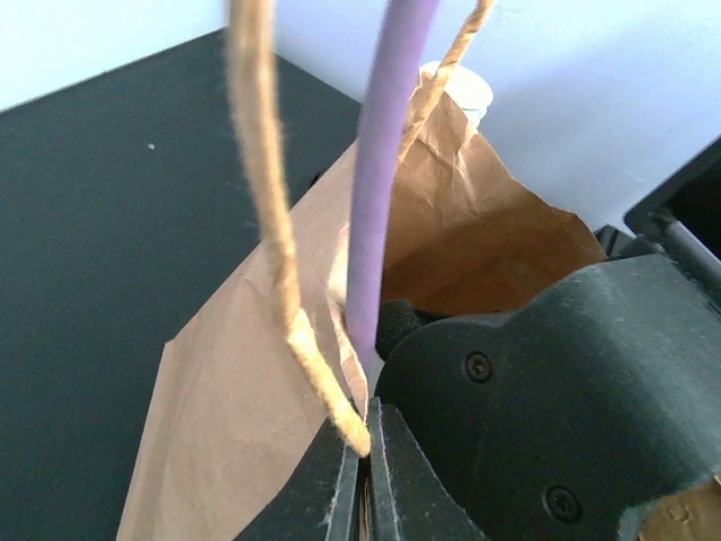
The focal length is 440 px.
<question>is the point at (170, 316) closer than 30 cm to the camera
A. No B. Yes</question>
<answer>A</answer>
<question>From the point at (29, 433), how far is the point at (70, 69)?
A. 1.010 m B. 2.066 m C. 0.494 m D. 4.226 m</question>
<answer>C</answer>
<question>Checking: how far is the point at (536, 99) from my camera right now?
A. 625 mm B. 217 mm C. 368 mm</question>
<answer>A</answer>
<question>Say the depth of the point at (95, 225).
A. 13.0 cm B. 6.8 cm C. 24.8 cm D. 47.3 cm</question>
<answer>D</answer>
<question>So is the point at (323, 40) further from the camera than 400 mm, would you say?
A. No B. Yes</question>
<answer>B</answer>
